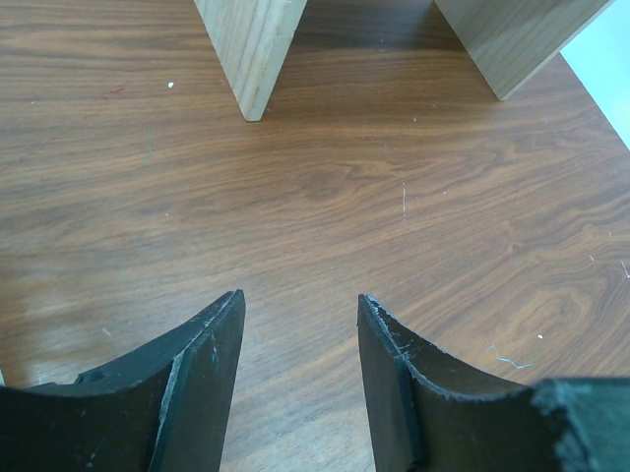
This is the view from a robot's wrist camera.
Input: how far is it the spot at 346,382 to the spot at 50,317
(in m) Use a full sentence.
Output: The Euclidean distance from the spot at 346,382 to the spot at 50,317 measures 0.201 m.
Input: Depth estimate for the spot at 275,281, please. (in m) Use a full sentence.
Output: The scene depth at the spot at 275,281 is 0.298 m.
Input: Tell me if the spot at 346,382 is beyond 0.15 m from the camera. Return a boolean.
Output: True
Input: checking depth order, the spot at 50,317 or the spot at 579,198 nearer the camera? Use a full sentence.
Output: Between the spot at 50,317 and the spot at 579,198, the one closer to the camera is the spot at 50,317.
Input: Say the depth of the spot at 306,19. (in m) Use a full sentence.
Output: The scene depth at the spot at 306,19 is 0.447 m.
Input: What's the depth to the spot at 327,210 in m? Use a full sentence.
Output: The distance from the camera to the spot at 327,210 is 0.345 m.
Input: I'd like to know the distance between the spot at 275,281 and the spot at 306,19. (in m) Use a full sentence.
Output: The spot at 306,19 lies at a distance from the spot at 275,281 of about 0.328 m.
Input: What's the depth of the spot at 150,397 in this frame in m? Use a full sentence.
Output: The range from the camera to the spot at 150,397 is 0.065 m.
